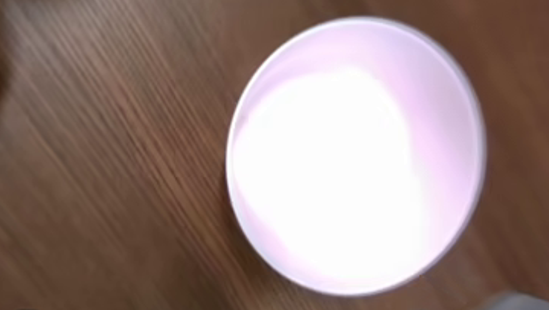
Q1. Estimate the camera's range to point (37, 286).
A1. Close to 9 inches.

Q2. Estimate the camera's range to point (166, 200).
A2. Close to 9 inches.

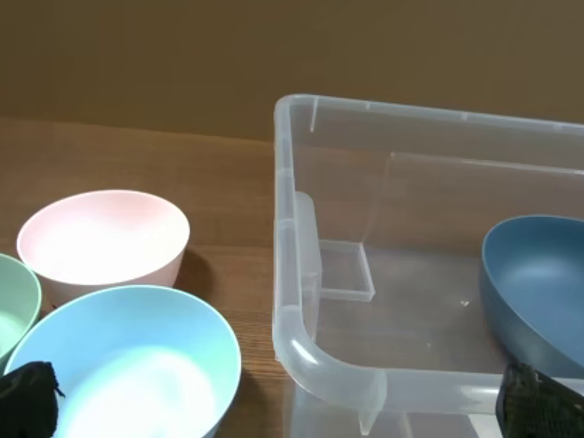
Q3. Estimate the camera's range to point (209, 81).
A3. Close to 23 inches.

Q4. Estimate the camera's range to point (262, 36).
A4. Close to 21 inches.

